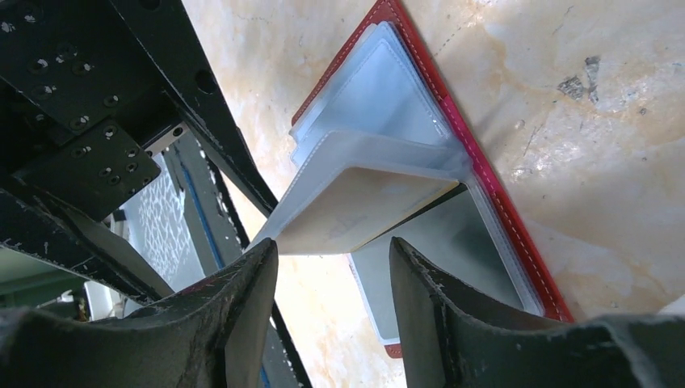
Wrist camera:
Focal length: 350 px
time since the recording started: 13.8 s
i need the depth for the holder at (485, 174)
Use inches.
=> Approximately 5.4 in.
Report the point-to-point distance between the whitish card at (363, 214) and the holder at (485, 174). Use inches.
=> Approximately 2.0 in.
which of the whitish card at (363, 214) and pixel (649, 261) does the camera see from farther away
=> The whitish card at (363, 214).
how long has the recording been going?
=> it's been going for 13.8 s.
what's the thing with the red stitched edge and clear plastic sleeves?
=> a card holder or wallet
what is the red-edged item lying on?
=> the red-edged item is lying on a beige, marble-look surface.
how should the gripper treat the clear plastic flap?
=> pinch it gently, don't tear it
